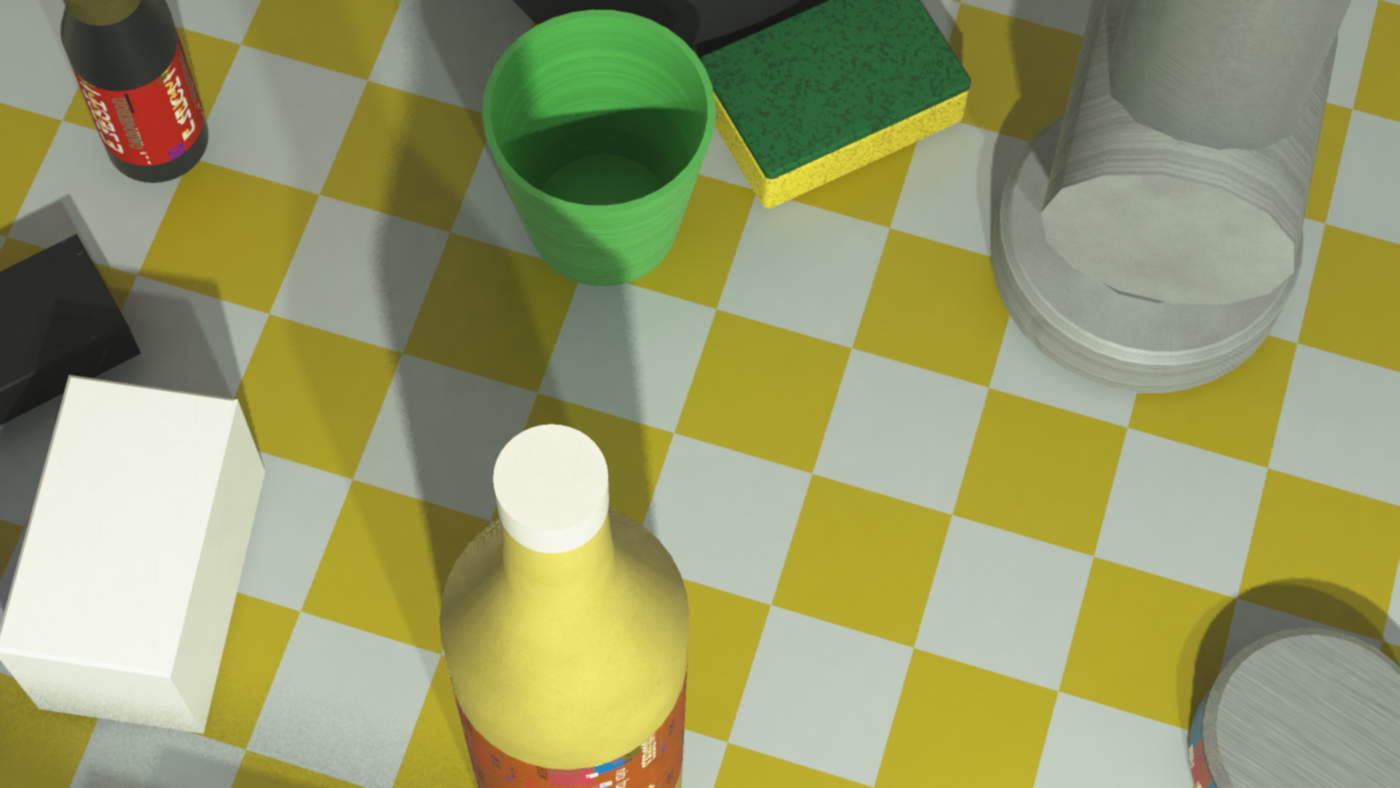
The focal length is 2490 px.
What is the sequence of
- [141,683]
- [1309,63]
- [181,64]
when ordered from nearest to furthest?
[1309,63], [141,683], [181,64]

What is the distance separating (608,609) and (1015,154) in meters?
0.395

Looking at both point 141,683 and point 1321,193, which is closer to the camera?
point 141,683

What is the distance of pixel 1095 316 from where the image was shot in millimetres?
971

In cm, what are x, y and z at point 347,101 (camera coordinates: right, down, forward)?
(-14.7, -12.2, 104.3)

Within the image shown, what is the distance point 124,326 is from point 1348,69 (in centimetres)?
51.9

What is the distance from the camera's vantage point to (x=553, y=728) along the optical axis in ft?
2.432

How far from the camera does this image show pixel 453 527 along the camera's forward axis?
96.8 cm

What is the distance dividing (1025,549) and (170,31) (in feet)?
1.262

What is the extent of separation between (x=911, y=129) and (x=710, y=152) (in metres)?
0.084

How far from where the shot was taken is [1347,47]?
1062mm

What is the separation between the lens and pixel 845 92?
1012 mm

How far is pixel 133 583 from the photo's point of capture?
87.9 centimetres

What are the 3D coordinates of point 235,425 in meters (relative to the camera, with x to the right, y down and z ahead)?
(-0.170, 0.012, 0.912)

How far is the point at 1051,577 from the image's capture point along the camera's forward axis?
37.97 inches

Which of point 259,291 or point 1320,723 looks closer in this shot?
point 1320,723

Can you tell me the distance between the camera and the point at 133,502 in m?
0.891
